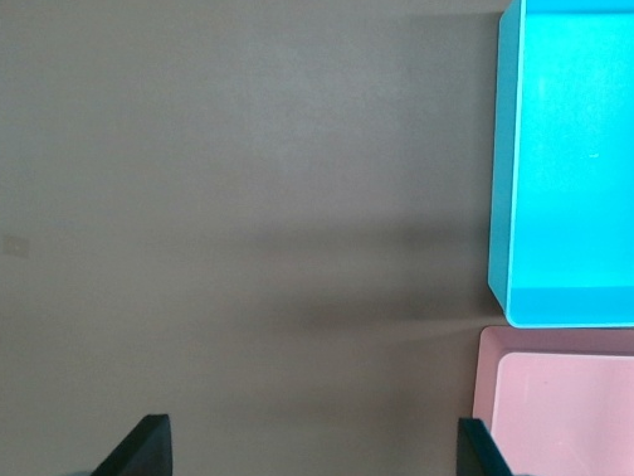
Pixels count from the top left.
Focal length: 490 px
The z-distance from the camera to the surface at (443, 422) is 584mm.
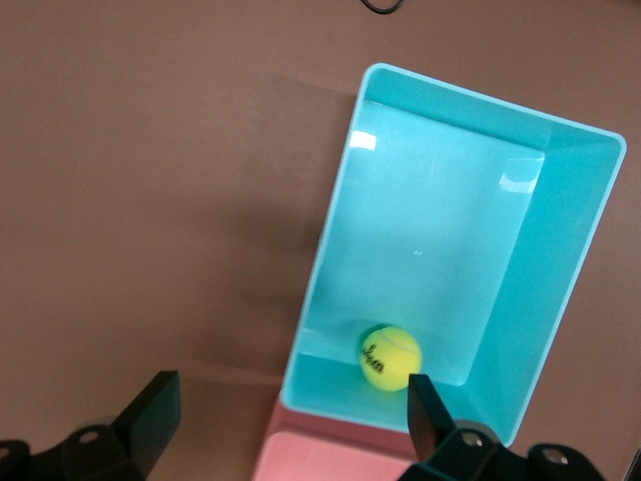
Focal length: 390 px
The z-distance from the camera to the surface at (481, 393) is 450mm.
